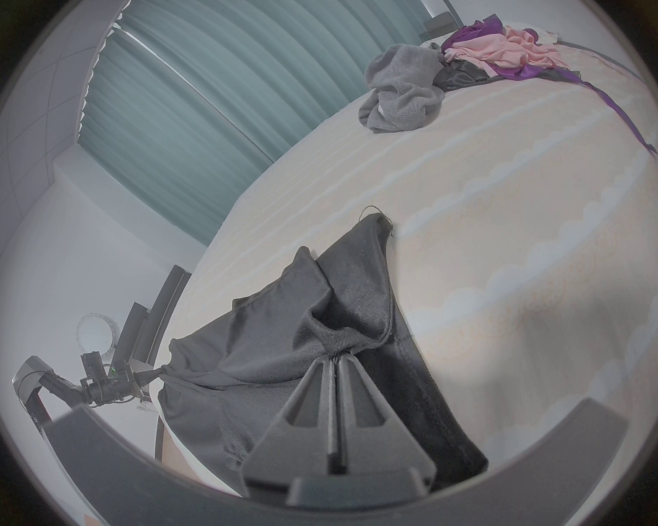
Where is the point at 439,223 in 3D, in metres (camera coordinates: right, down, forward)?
(0.082, -0.029, 0.122)

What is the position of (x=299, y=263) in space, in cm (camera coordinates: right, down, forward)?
(-2.7, 0.0, 17.1)

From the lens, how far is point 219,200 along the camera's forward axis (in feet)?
5.749

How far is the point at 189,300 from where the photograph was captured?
22.70 inches

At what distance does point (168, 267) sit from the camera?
178.1 centimetres

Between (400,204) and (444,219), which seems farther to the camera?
(400,204)

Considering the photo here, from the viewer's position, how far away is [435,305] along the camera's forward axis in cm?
9.5

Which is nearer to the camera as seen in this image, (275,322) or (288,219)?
(275,322)

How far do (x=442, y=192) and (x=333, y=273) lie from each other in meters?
0.115

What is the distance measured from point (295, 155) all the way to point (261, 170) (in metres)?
0.975

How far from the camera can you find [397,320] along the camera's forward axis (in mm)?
99

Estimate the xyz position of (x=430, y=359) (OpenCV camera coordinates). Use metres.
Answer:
(0.053, 0.050, 0.080)

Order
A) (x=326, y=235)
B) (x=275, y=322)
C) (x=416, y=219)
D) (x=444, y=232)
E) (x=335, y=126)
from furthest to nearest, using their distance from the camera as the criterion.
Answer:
(x=335, y=126), (x=326, y=235), (x=275, y=322), (x=416, y=219), (x=444, y=232)

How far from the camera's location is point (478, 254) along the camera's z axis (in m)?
0.092

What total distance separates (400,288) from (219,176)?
200.4cm

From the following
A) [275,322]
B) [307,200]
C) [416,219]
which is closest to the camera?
[416,219]

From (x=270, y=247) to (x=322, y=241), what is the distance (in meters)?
0.124

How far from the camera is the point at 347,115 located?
60.8 centimetres

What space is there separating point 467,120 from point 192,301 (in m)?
0.787

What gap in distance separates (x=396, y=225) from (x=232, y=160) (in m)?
1.816

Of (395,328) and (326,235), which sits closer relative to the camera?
(395,328)

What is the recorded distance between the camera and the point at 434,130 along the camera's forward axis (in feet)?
0.612

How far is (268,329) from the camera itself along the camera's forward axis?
162mm
